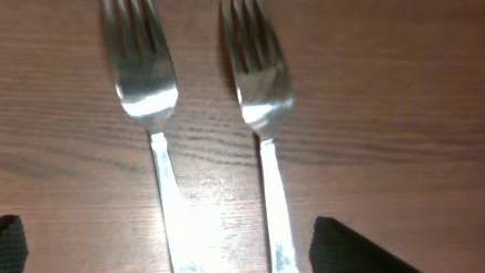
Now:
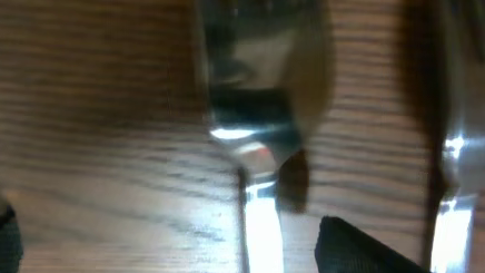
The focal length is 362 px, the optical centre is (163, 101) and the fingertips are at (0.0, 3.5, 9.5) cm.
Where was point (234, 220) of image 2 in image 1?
[149, 160]
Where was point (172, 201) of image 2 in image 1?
[115, 150]
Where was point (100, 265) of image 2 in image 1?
[78, 189]
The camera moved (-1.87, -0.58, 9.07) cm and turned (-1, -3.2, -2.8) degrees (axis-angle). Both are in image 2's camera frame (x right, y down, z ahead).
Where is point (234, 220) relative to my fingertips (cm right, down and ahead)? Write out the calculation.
Same point in image 1: (149, 160)
Lens distortion: small
Corrected for the turn = (149, 160) rotated by (1, 3.2, 2.8) degrees = (167, 153)
Parallax in x = 167 − 234 = -67 px
Pixels from centre = 167 − 163 = 4 px
Depth = (focal length × move right − pixels from centre × move ahead) / parallax = (362 × (-1.87) − 4 × 9.07) / (-67) = (-676.94 − 36.28) / (-67) = -713.22 / (-67) = 10.6 cm
Right of the camera = (x − centre x) × depth / focal length = (234 − 163) × 10.6 / 362 = 2.1 cm
Down from the camera = (y − centre y) × depth / focal length = (220 − 101) × 10.6 / 362 = 3.5 cm
Offset = (right, down, depth) − fingertips = (2.1, 3.5, 10.6) − (0.0, 3.5, 9.5) = (2.1, 0.0, 1.1) cm
If I closed now, would that point be between the fingertips? maybe
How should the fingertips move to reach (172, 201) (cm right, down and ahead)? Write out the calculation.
Same point in image 1: (115, 150)
Lens distortion: small
Corrected for the turn = (115, 150) rotated by (1, 3.2, 2.8) degrees = (133, 141)
Parallax in y = 141 − 201 = -60 px
Pixels from centre = 141 − 101 = 40 px
Depth = (focal length × move down − pixels from centre × move ahead) / parallax = (362 × (-0.58) − 40 × 9.07) / (-60) = (-209.96 − 362.8) / (-60) = -572.76 / (-60) = 9.5 cm
Right of the camera = (x − centre x) × depth / focal length = (172 − 163) × 9.5 / 362 = 0.2 cm
Down from the camera = (y − centre y) × depth / focal length = (201 − 101) × 9.5 / 362 = 2.6 cm
Offset = (right, down, depth) − fingertips = (0.2, 2.6, 9.5) − (0.0, 3.5, 9.5) = (0.2, -0.9, 0.0) cm
If I closed now, would that point be between the fingertips? yes
